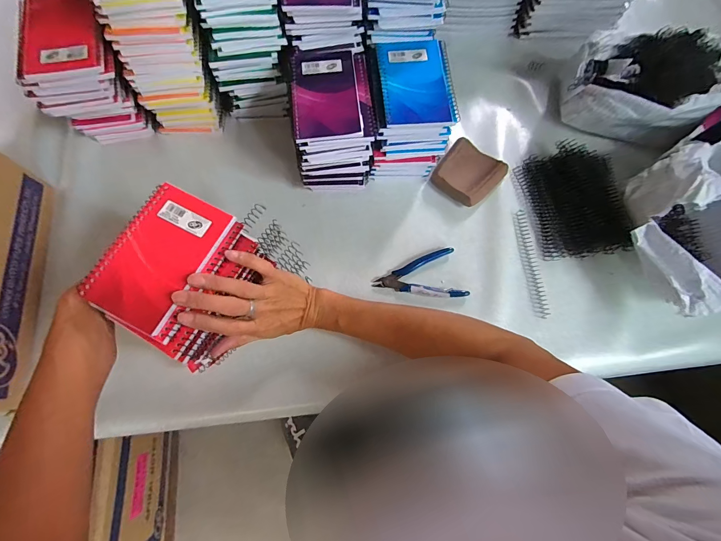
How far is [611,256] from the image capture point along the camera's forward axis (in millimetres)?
473

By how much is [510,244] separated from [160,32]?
516mm

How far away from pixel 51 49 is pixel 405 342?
1.724 ft

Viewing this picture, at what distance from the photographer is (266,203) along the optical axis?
1.583ft

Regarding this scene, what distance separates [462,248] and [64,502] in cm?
47.5

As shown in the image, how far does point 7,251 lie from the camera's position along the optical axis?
401 millimetres

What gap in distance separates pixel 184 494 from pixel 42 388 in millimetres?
1138

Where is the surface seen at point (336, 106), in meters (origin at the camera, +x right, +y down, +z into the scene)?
(-0.030, -0.202, 0.406)

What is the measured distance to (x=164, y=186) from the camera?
0.33 m

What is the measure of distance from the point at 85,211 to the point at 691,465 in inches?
26.83

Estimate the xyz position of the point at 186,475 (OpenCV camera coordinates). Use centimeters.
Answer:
(-60.0, 70.6, 114.1)

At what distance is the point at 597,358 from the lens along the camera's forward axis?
1.441 ft

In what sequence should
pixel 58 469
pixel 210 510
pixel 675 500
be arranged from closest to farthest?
pixel 675 500 → pixel 58 469 → pixel 210 510

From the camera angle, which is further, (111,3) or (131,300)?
(111,3)

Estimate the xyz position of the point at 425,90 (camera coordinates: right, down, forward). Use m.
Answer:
(0.081, -0.227, 0.416)

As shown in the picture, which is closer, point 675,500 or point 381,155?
point 675,500

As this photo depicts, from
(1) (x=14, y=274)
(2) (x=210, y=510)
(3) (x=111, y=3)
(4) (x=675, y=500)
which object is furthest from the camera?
(2) (x=210, y=510)

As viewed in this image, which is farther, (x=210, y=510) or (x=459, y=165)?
(x=210, y=510)

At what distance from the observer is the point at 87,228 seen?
468mm

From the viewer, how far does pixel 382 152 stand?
45.0 cm

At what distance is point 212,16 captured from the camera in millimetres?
378

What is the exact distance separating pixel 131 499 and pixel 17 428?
0.79 metres

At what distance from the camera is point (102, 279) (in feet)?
0.99
